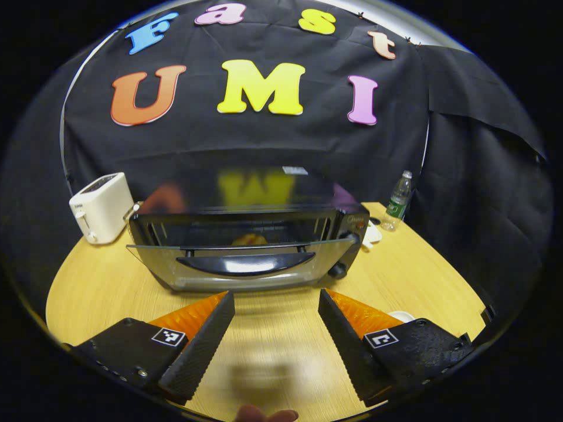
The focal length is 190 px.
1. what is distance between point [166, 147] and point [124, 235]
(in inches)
15 in
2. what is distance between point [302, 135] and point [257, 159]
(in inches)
8 in
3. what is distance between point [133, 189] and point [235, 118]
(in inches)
20 in
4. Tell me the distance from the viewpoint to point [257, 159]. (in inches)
27 in
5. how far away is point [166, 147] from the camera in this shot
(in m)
0.56 m
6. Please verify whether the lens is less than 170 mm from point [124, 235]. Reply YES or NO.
NO
